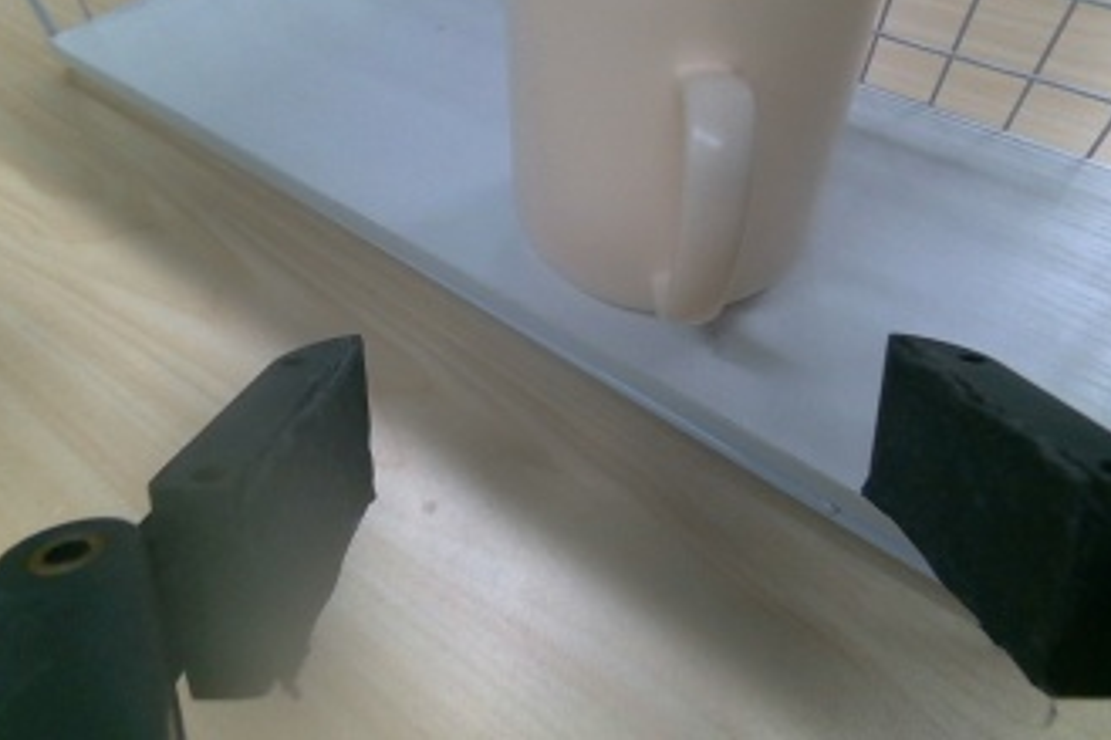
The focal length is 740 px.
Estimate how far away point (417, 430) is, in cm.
19.2
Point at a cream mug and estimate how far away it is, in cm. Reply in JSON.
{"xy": [687, 28], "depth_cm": 13.3}
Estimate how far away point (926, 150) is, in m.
0.238
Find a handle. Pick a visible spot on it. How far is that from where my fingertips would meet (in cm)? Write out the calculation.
Where the fingertips would meet: pixel (617, 376), depth ≈ 11.2 cm
Handle: pixel (693, 288), depth ≈ 14.1 cm
Forward = object depth - fingertip depth = 14.1 - 11.2 = 2.9 cm
Right of the fingertips ≈ 1.7 cm
Down from the fingertips ≈ -1.5 cm
Total distance = sqrt(forward^2 + right^2 + down^2) = sqrt(2.9^2 + 1.7^2 + (-1.5)^2) = 3.7 cm
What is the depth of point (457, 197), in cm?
22.8
